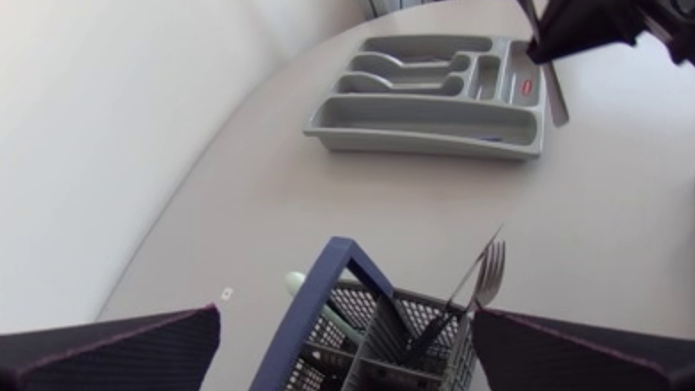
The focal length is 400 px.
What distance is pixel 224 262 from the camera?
0.584 meters

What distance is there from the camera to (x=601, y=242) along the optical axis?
0.396 meters

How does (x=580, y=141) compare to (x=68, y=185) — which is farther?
(x=68, y=185)

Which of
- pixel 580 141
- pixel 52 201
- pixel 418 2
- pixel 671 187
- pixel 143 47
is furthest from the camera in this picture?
pixel 418 2

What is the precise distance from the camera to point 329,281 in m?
0.241

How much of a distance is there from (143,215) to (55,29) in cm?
39.0

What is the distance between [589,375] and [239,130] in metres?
0.821

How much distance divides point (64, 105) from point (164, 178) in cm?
25.8

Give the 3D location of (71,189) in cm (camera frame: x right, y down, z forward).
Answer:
(-46.9, -1.6, 57.2)

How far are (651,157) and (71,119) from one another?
0.889 metres

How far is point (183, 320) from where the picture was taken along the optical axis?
0.287 ft

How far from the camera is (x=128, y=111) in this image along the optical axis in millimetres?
658

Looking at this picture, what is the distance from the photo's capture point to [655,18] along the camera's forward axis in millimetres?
180

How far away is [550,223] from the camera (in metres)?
0.438

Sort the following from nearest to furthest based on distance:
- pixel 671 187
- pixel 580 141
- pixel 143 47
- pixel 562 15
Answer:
pixel 562 15
pixel 671 187
pixel 580 141
pixel 143 47

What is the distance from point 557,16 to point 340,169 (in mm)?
426

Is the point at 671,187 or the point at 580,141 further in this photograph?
the point at 580,141

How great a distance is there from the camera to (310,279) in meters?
0.242

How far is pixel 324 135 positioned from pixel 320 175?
0.063 metres

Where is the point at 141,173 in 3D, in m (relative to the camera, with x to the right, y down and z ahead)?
(-0.391, -0.045, 0.695)

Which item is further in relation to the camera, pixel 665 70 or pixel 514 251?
pixel 665 70

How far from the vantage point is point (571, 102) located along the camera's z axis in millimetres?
548

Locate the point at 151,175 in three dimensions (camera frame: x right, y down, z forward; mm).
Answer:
(-379, -43, 719)
